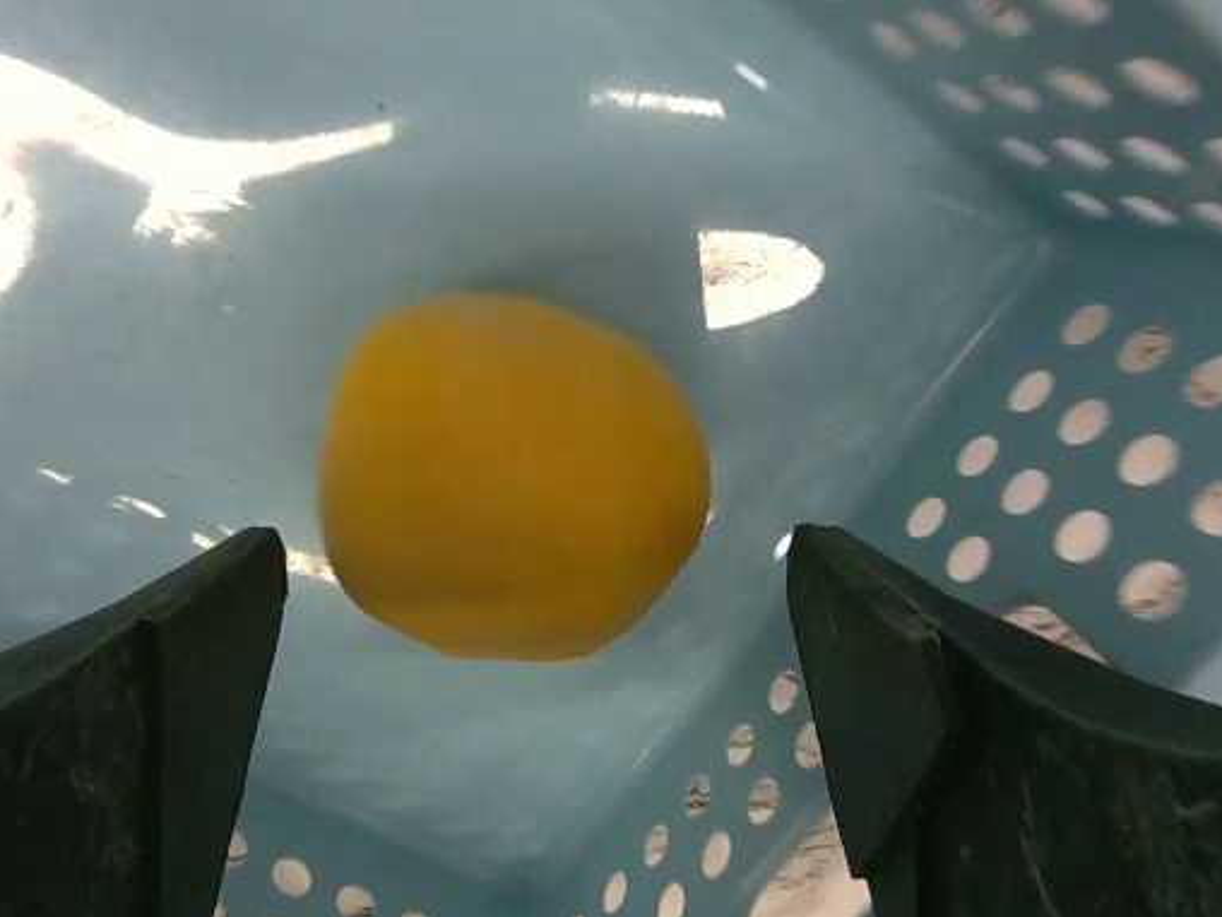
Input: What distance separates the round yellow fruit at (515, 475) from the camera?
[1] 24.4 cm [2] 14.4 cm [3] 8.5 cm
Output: 2
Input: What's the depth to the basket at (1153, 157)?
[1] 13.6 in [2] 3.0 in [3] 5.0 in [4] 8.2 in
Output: 3
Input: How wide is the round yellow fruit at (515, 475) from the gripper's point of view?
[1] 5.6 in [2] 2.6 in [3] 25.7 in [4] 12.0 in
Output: 2
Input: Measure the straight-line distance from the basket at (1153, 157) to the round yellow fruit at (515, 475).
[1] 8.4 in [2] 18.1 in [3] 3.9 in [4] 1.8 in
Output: 3
